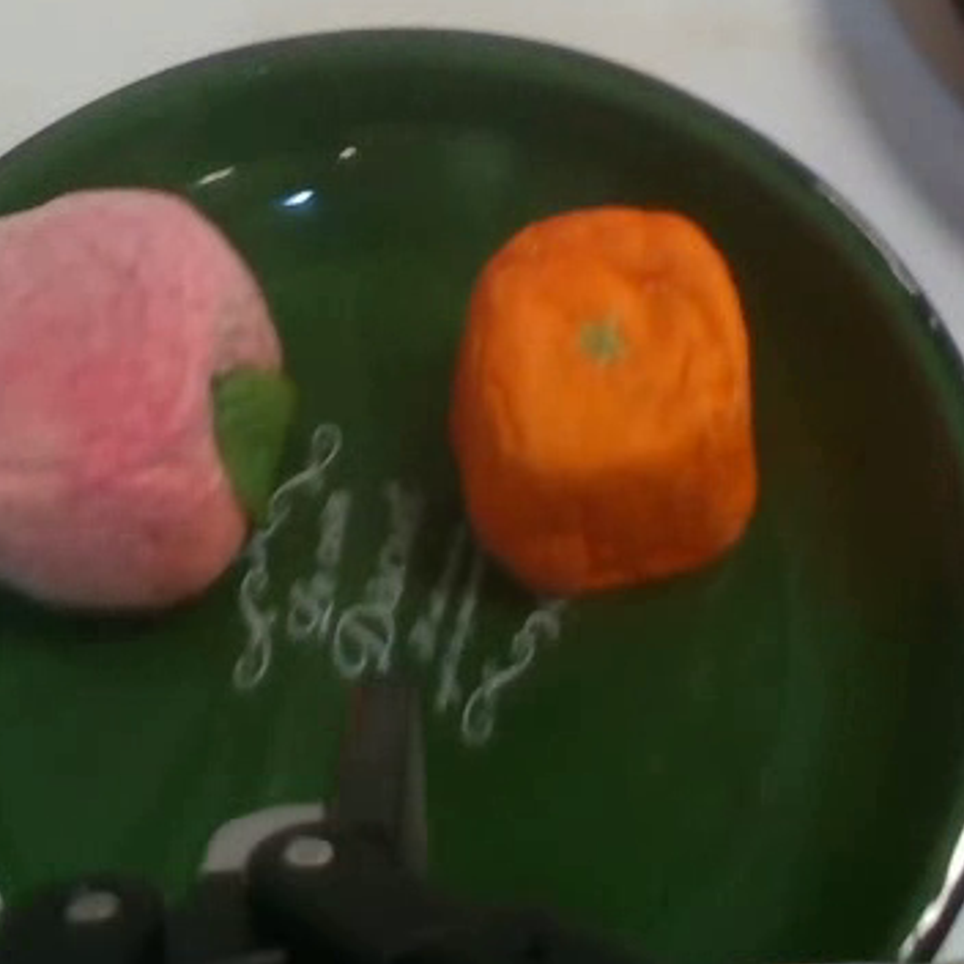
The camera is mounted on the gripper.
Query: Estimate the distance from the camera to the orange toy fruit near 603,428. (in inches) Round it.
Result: 11
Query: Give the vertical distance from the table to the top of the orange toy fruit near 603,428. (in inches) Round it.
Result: 2
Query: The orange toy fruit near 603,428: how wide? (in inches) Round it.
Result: 2
